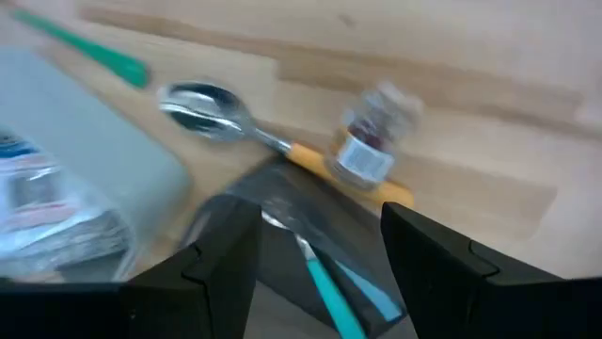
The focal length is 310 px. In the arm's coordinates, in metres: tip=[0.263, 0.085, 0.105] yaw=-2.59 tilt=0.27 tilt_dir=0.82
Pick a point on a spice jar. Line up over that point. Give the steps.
Spice jar: at (393, 109)
Where the gripper would land: (352, 145)
Error right in the image ≈ 0.023 m
Error up in the image ≈ 0.014 m
Image right, in the arm's axes = (cos(yaw), sin(yaw)) = (cos(-2.59), sin(-2.59)) = (-0.852, -0.524)
Image up, in the arm's axes = (-sin(yaw), cos(yaw)) = (0.524, -0.852)
Move = error right · image right + error up · image up = 0.023 · (-0.852, -0.524) + 0.014 · (0.524, -0.852) = (-0.012, -0.024) m
New position = tip + move = (0.263, 0.085) + (-0.012, -0.024) = (0.251, 0.061) m
Distance to move = √((-0.012)² + (-0.024)²) = 0.027 m
Lined up already (within 0.02 m)? 0.027 ≥ 0.02, so no
